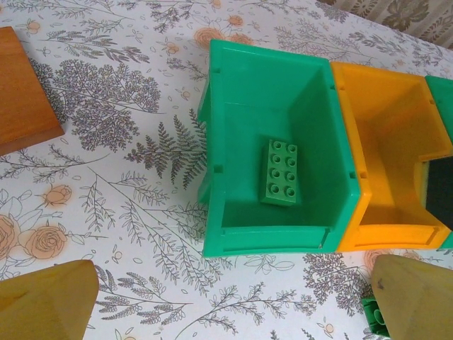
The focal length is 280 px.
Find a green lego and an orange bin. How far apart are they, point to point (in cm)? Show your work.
Green lego: pixel (279, 180), depth ≈ 27.1 cm
Orange bin: pixel (395, 129), depth ≈ 32.8 cm
Gap in the image plane ≈ 16.2 cm
Depth gap = 32.8 - 27.1 = 5.7 cm
Straight-line distance = sqrt(gap in the image plane^2 + depth gap^2) = sqrt(16.2^2 + 5.7^2) = 17.2 cm
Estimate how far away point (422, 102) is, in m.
0.294
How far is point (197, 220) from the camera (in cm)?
25.9
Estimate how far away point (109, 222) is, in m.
0.239
